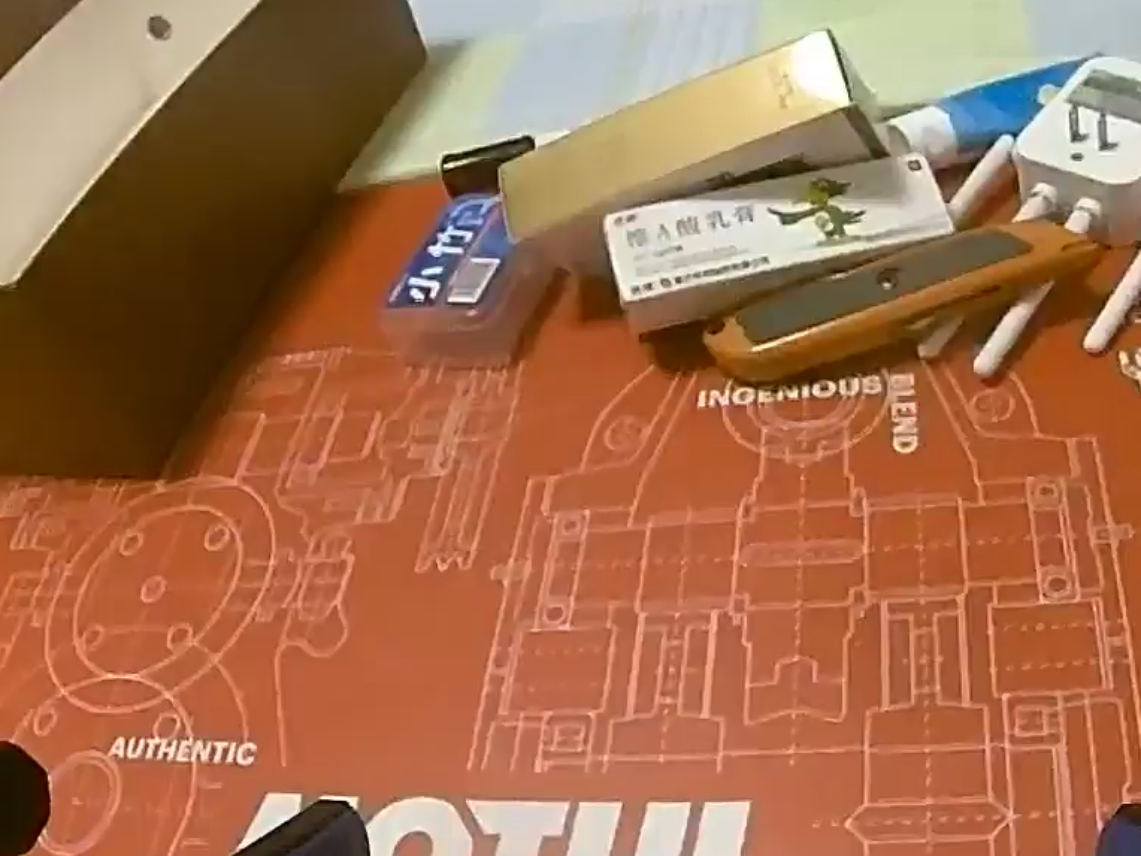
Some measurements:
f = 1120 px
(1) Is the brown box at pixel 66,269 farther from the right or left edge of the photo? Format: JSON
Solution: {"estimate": "right"}
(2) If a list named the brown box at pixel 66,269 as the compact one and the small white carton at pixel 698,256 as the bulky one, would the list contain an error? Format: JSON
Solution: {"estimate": "yes"}
